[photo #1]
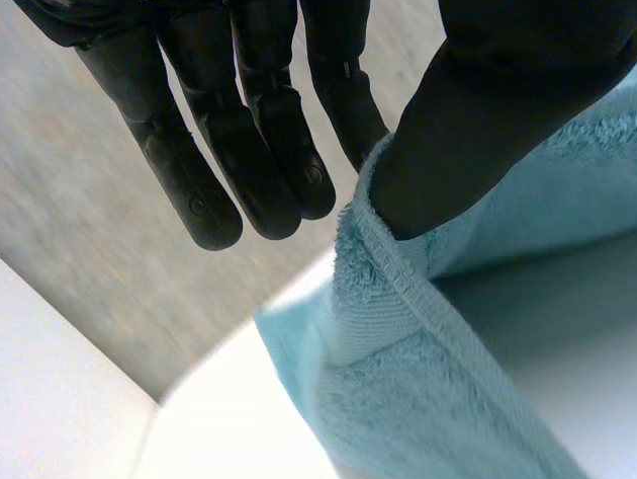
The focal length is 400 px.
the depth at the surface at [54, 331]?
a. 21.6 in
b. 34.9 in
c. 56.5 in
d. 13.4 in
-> a
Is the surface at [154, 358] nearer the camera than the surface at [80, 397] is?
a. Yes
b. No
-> b
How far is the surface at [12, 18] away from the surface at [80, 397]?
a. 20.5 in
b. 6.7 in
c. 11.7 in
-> a
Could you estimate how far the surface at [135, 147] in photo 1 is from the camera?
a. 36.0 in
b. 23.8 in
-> b
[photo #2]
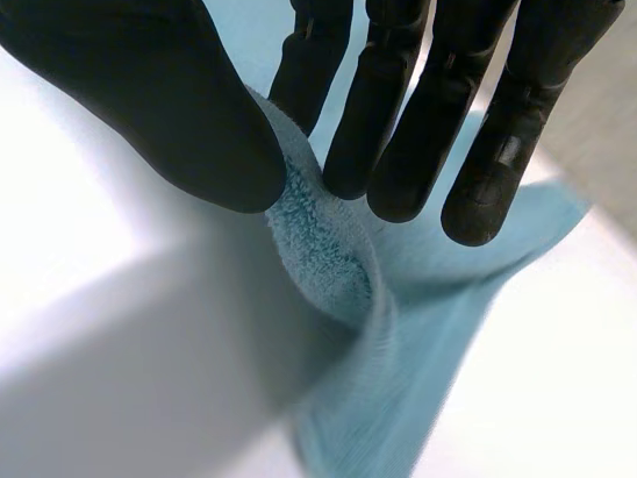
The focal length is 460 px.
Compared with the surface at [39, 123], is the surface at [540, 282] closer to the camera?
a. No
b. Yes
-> a
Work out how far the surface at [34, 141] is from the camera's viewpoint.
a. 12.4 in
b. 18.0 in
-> a
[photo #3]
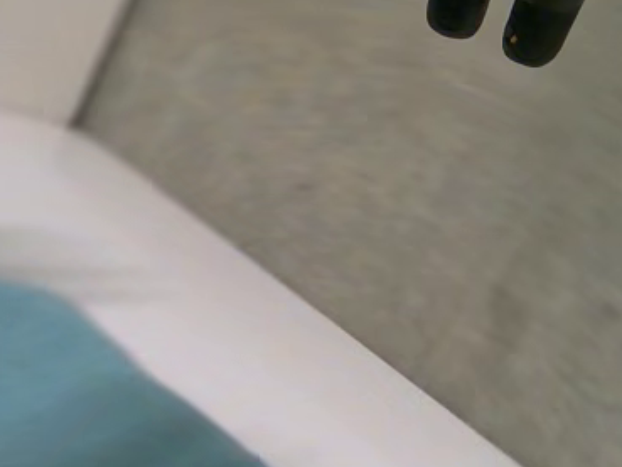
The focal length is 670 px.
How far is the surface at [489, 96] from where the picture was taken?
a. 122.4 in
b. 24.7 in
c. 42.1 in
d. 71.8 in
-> b
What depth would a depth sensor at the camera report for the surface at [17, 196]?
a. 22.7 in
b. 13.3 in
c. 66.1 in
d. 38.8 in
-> a
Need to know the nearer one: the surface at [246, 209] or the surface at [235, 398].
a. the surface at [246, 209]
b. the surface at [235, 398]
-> b
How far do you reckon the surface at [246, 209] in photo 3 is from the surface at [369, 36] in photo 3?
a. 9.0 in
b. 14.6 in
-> a
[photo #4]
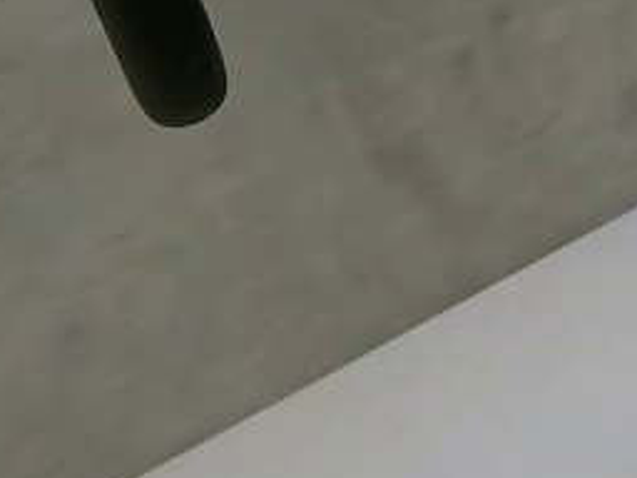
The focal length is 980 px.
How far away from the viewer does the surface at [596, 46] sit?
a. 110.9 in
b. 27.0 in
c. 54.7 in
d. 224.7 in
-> b
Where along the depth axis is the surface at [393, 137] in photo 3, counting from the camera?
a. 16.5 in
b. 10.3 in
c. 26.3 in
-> c
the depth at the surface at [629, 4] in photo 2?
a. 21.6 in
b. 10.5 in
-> a
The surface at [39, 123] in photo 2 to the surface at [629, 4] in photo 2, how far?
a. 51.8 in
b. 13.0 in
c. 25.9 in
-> c
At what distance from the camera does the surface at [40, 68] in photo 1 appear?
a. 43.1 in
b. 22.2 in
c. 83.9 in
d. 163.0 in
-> b
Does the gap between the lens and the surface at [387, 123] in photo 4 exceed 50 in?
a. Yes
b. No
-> b
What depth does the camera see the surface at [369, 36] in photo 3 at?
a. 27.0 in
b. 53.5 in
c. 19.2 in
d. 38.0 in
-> a
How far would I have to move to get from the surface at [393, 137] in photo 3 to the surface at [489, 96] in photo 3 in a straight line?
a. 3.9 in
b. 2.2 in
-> a
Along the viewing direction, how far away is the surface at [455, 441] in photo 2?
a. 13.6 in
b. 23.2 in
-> a
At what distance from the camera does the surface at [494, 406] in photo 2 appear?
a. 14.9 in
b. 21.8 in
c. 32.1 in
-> a
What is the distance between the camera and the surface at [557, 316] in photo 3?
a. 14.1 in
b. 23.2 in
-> b
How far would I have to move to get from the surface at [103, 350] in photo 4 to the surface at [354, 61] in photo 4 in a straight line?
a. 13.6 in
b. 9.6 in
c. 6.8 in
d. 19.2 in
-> b
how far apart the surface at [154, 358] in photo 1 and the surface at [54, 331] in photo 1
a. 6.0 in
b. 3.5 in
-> a
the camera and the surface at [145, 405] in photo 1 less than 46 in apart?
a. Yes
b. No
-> a
